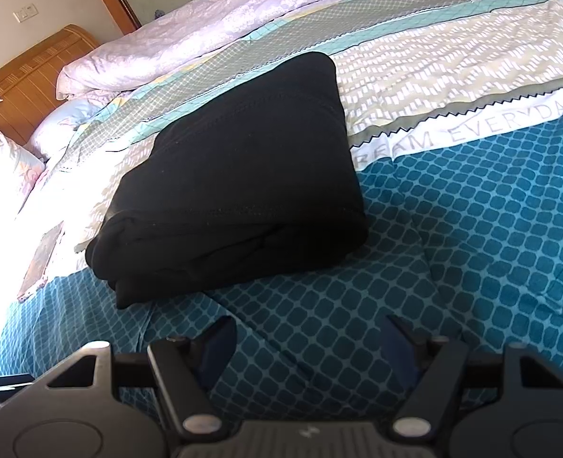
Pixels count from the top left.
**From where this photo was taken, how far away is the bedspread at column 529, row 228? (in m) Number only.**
0.172

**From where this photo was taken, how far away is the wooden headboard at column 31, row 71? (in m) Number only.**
1.246

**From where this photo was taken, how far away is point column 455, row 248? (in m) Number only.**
0.184

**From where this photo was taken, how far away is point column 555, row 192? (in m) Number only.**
0.177

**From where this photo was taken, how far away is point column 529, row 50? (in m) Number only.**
0.298

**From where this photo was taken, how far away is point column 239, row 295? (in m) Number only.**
0.224

